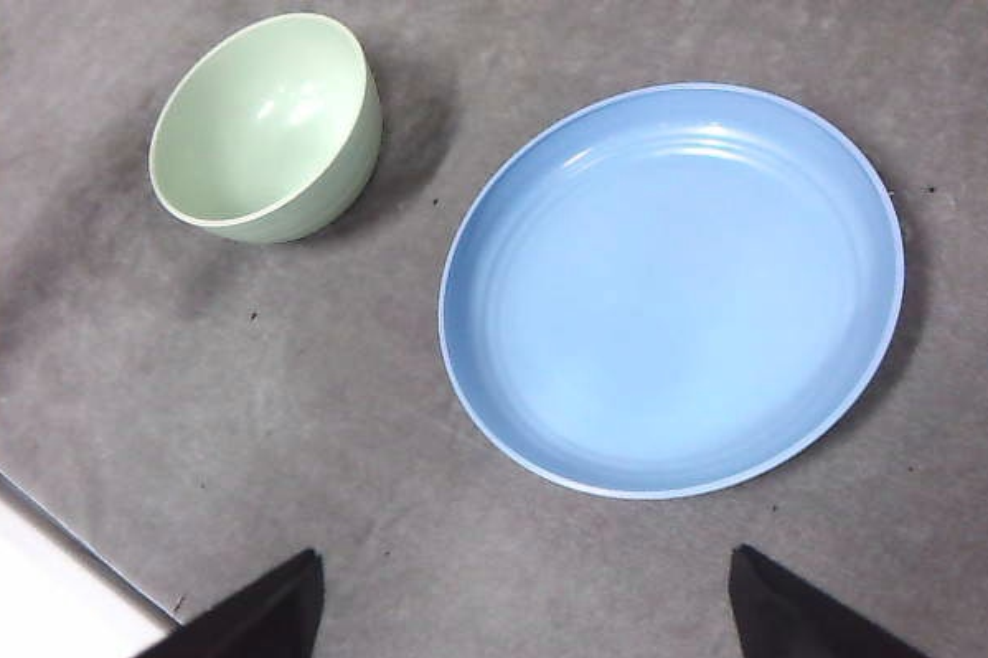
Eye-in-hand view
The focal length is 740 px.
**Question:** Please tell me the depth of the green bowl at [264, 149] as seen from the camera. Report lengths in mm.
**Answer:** 461

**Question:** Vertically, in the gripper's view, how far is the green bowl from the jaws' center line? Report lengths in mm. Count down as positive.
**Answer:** -46

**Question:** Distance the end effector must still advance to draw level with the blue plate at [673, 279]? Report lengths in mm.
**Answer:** 237

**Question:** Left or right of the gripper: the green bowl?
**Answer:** left

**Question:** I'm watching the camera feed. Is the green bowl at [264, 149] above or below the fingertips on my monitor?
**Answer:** above

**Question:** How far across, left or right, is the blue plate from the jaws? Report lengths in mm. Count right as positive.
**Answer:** +69

